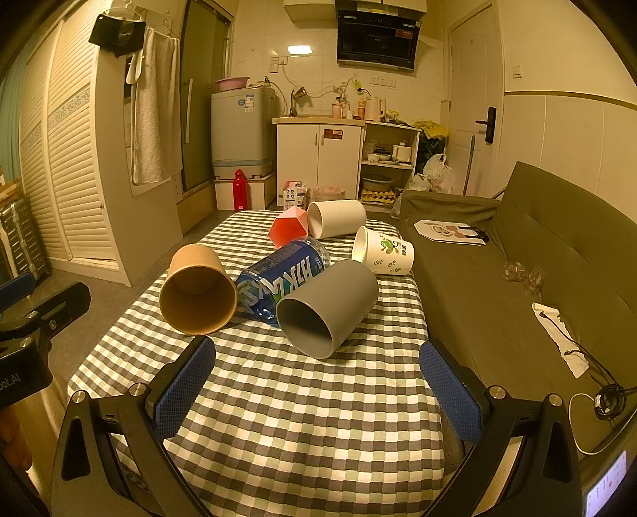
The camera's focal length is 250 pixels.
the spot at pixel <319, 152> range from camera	1.89 m
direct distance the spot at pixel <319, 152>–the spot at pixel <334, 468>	2.07 m
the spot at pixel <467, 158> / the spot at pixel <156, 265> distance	2.31 m
